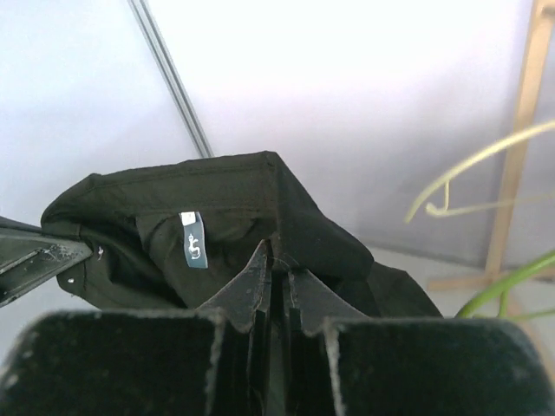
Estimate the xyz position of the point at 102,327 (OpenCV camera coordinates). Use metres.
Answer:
(-0.018, 0.012, 0.033)

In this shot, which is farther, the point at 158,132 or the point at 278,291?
the point at 158,132

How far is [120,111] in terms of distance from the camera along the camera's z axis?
808 millimetres

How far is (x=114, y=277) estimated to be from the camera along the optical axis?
287mm

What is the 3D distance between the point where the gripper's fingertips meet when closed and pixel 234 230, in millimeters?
100

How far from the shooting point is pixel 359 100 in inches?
27.36

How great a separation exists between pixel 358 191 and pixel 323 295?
2.635 ft

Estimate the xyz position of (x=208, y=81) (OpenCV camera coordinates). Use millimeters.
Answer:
(-183, -321, 860)

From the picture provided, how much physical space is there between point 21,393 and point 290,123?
824 mm

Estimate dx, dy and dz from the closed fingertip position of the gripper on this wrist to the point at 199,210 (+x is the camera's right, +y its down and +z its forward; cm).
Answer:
(-5.7, -1.5, 10.0)

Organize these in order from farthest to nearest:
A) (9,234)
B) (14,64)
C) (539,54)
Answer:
(14,64) > (539,54) > (9,234)

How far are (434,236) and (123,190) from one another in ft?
2.540

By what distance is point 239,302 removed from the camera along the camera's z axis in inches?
3.20

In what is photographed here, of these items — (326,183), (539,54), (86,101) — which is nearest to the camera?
(539,54)

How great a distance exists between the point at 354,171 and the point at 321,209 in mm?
189

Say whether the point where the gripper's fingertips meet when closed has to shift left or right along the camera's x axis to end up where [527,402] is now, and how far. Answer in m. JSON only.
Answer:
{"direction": "right", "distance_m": 0.023}

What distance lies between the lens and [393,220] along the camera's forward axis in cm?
87.1

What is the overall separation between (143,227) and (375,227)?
743 mm

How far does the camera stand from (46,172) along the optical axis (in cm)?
69.2

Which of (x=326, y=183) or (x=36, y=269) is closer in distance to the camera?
(x=36, y=269)

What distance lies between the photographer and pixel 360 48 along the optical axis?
62.7 centimetres

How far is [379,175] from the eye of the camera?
79.7 cm

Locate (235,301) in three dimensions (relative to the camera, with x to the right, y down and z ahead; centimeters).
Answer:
(-1.1, 2.3, 8.3)

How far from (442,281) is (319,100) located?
0.500 meters

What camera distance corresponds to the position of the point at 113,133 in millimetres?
801

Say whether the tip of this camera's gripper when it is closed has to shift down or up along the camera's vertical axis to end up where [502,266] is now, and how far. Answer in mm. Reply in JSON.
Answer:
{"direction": "down", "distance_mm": 120}

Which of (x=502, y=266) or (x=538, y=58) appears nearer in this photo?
(x=538, y=58)
